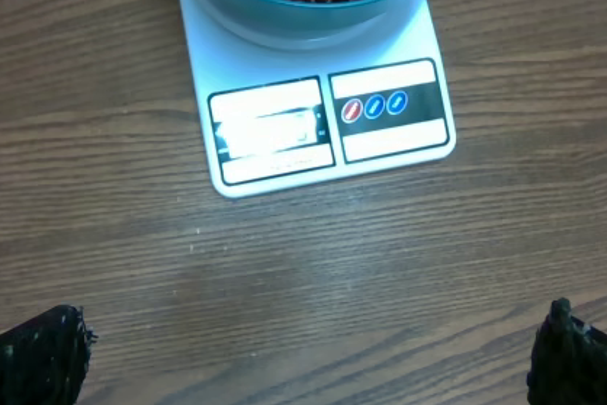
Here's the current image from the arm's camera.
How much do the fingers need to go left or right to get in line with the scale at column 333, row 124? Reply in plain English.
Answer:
Maybe 9 mm to the right.
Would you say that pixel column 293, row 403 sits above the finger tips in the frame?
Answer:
No.
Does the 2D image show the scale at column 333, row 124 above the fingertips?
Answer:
Yes.
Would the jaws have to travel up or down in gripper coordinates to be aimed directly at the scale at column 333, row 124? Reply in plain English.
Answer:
Move down.
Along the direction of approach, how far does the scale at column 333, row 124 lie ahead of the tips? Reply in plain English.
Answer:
198 mm ahead.
